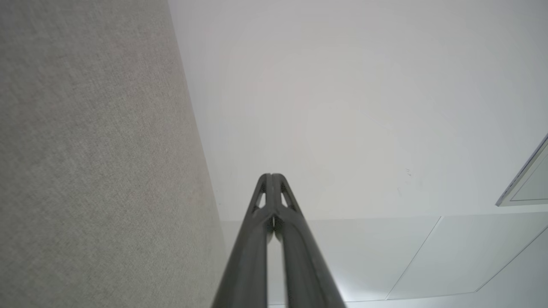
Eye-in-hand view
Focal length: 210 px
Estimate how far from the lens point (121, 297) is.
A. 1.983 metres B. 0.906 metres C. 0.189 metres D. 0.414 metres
C
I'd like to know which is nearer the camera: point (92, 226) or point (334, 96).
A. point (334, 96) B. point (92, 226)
B
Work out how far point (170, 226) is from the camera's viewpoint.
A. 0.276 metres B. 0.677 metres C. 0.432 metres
A
